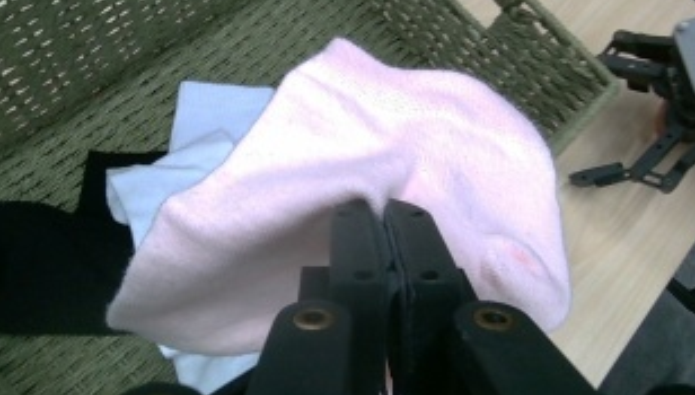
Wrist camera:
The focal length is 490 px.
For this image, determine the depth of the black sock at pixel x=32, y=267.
0.286 meters.
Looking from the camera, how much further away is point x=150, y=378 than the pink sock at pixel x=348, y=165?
0.173 meters.
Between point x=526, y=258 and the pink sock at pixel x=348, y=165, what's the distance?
0.048 meters.
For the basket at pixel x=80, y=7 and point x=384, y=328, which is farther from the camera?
The basket at pixel x=80, y=7.
